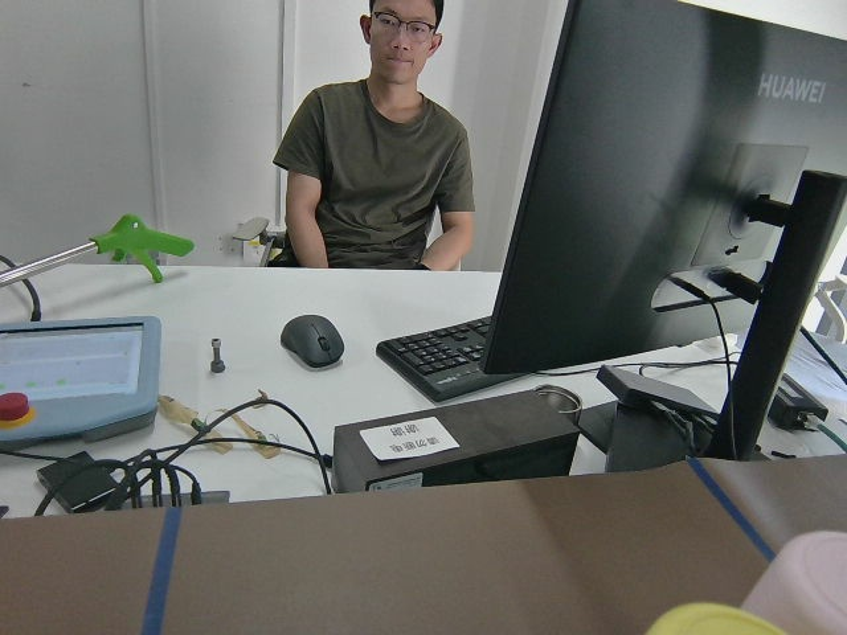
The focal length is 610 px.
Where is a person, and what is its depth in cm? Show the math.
Pixel: (376, 173)
Edges: (286, 132), (466, 136)
Size in pixels = sqrt((466 - 286)**2 + (136 - 132)**2) = 180 px
Physical size ~ 45.9 cm
Distance from the camera = focal length * physical size / size in pixels = 610 * 45.9 / 180 = 155.6 cm
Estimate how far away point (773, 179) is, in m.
0.589
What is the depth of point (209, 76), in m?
2.008
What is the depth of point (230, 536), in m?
0.387
